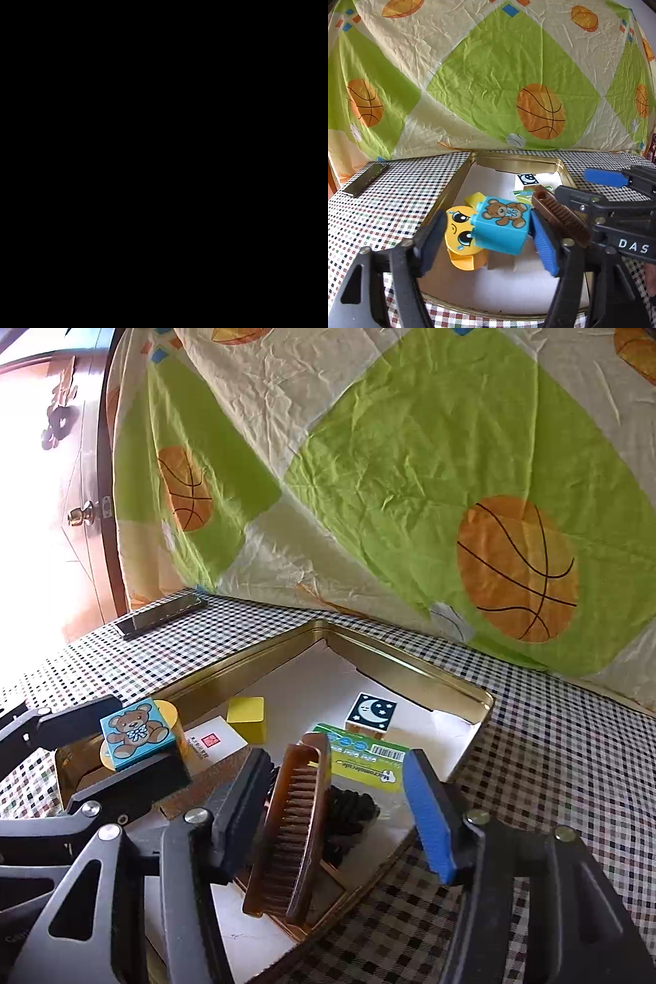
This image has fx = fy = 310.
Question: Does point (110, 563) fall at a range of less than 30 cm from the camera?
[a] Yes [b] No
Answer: [b]

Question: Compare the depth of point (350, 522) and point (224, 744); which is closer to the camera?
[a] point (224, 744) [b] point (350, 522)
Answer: [a]

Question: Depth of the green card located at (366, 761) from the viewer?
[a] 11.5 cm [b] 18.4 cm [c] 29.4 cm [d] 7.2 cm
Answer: [b]

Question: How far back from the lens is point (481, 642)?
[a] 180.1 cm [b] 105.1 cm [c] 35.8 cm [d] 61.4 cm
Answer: [c]

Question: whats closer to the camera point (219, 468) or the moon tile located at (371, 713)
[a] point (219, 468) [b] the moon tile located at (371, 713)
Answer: [b]

